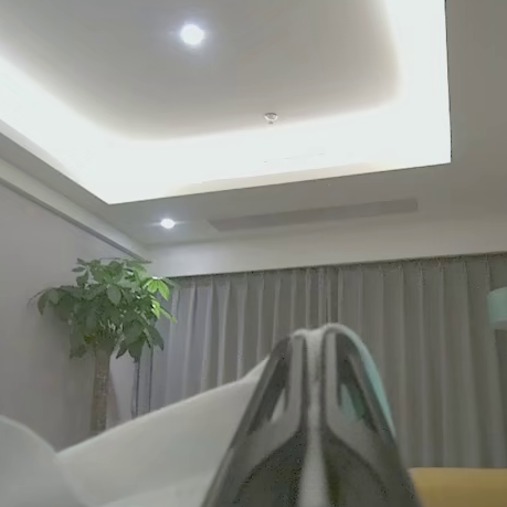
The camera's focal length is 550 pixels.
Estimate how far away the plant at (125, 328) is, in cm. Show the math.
Physical span ≈ 68.1 cm
Edge pixels: (69, 354), (167, 310)
Apparent span = √((167 - 69)² + (354 - 310)²) = 107 px
Distance = focal length · physical span / apparent span = 550 · 68.1 / 107 = 350.0 cm
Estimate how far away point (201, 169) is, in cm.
335.0
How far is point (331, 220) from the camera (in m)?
3.895
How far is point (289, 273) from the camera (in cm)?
401.4
